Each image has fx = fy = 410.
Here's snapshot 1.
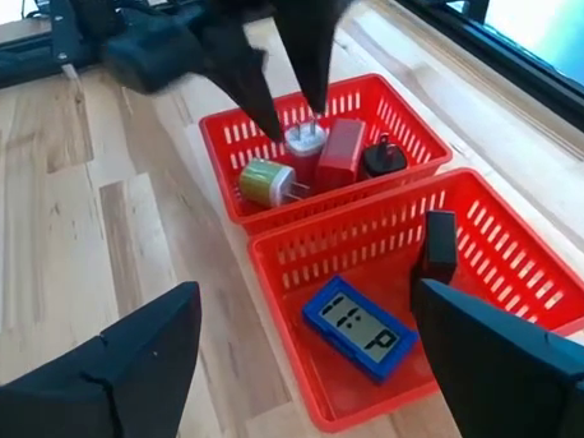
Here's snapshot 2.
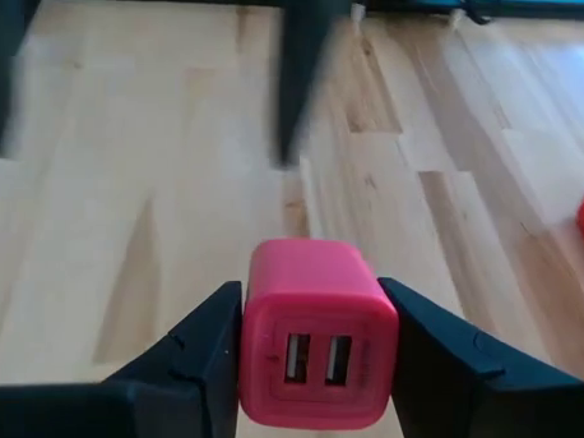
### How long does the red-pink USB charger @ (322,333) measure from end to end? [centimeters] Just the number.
4.6

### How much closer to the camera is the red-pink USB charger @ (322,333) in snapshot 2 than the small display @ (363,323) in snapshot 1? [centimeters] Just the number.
16.6

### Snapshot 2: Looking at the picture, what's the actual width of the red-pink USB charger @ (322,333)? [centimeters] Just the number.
3.1

